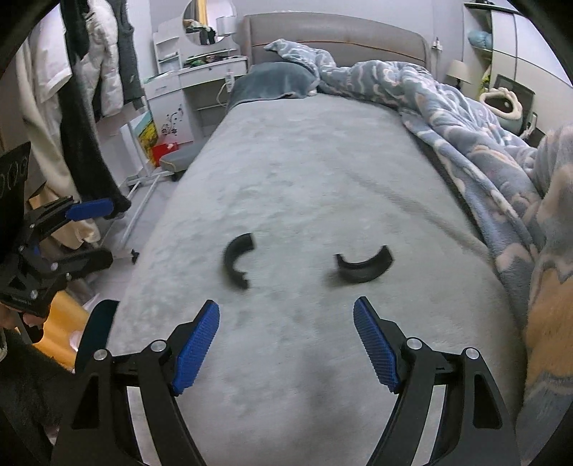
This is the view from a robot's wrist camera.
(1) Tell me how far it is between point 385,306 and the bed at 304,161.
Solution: About 26.6 centimetres.
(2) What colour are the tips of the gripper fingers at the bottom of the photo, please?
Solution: The tips of the gripper fingers are blue.
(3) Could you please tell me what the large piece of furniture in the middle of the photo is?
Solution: It is a bed.
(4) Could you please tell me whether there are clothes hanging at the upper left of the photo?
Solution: Yes, there are clothes hanging there.
